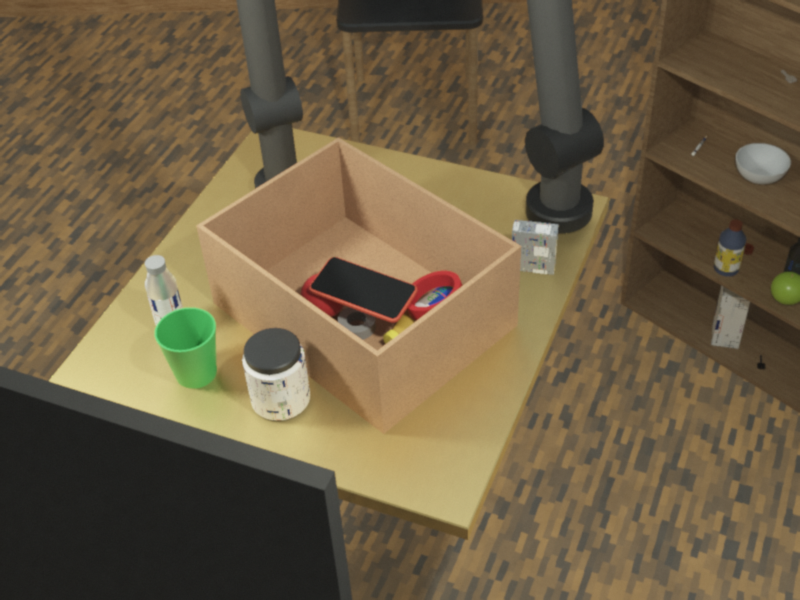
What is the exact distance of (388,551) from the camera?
2.61m

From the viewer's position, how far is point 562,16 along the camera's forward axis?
173.4 cm

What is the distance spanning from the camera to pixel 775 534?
2.60 metres

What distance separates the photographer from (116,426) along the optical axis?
95.6cm

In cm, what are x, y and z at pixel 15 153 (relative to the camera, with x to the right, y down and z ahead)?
(-127.1, -48.4, 374.4)

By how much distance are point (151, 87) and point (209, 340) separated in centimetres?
251.7

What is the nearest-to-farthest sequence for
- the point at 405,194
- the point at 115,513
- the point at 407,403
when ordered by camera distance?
the point at 115,513, the point at 407,403, the point at 405,194

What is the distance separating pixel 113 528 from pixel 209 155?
271.0 centimetres

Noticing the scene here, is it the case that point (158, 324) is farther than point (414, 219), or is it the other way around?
point (414, 219)

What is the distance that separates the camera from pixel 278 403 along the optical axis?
65.08 inches

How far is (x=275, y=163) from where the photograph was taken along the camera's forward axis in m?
1.98

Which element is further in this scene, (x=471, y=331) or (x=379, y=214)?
(x=379, y=214)

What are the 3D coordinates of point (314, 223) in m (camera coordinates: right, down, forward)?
(-0.147, -0.132, 1.948)

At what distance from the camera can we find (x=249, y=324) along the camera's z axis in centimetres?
180.6

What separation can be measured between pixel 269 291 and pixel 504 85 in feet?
7.88

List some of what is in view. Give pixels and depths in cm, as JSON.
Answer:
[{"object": "jar", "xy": [276, 374], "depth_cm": 161.6}, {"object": "box", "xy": [536, 245], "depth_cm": 184.5}]

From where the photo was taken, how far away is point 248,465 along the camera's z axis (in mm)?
916

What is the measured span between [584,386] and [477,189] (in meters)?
1.04
